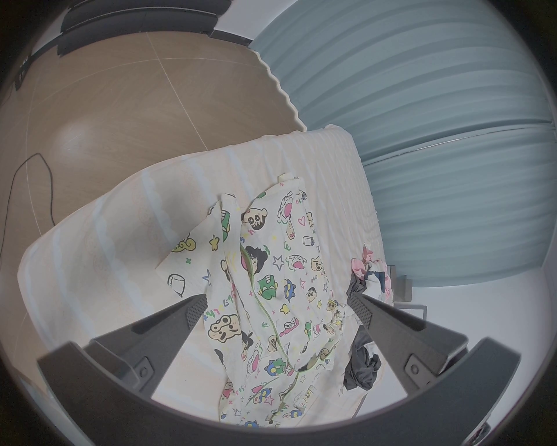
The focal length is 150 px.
Find the distance between the spot at pixel (321, 342) and the spot at pixel (224, 134). Report lengths in centimetres. Digits only.
99.5
From this vantage point, how far off is the spot at pixel (250, 359)? Report lengths in centimetres. Digits only.
20.0
At what distance from the camera does the spot at pixel (290, 86) appear? Report lengths in centimetres. Digits only.
113.3
What depth would a depth sensor at the camera report for the spot at pixel (245, 326)? Report lengths in centimetres. Digits only.
20.8
Less than 10 centimetres between the lens and the spot at pixel (218, 292)? Yes or no?
No.
Quick one: depth of the spot at pixel (390, 236)? Report lengths in centimetres. Digits only.
138.1
Determine whether the spot at pixel (321, 342) is positioned at a distance of less than 82 centimetres from the camera. Yes or no?
Yes.
